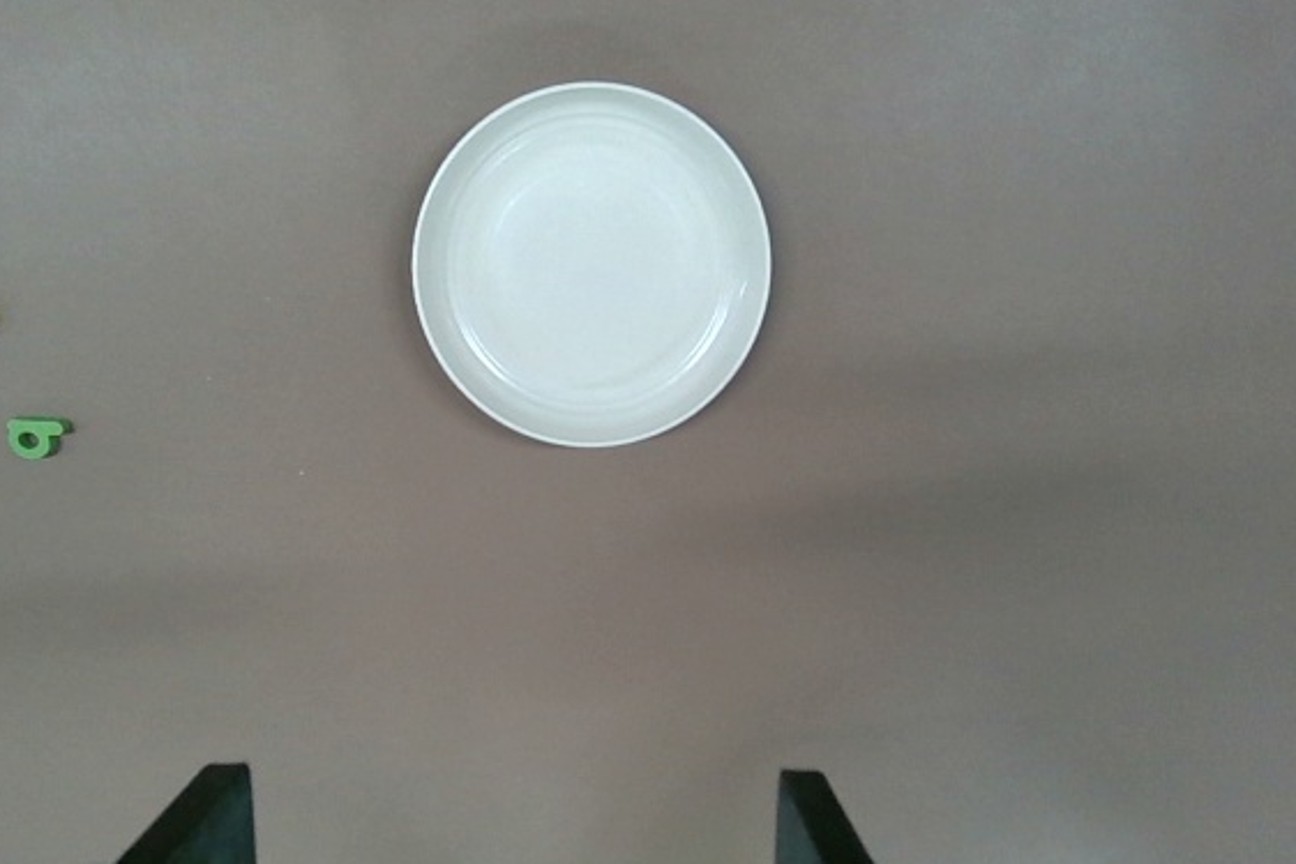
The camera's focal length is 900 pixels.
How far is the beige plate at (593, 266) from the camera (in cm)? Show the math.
Actual size ≈ 20.0 cm
Opposite edges: (591, 84), (591, 448)
Apparent size = 448 - 84 = 364 px
Distance = focal length × actual size / apparent size = 900 × 20.0 / 364 = 49.5 cm
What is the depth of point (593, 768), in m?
0.613
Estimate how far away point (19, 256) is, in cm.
50.0
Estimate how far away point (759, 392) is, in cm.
53.8
